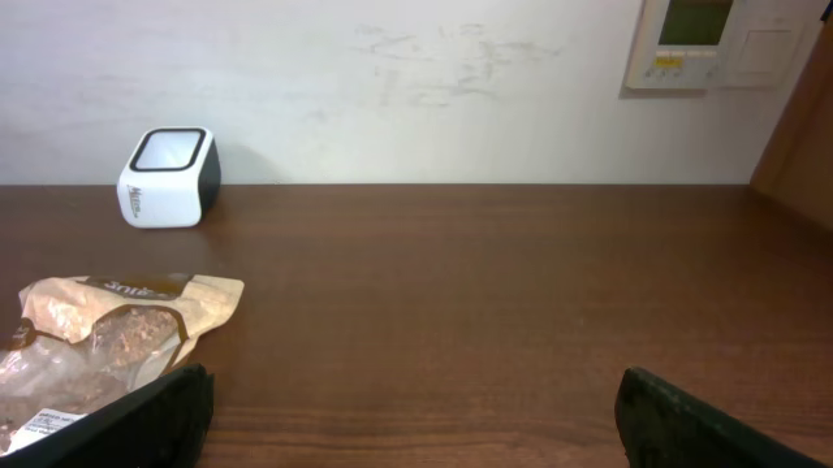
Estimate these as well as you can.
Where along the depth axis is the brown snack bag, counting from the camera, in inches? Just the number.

11.8

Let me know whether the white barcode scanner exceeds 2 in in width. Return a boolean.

true

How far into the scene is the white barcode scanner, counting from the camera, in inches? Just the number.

18.9

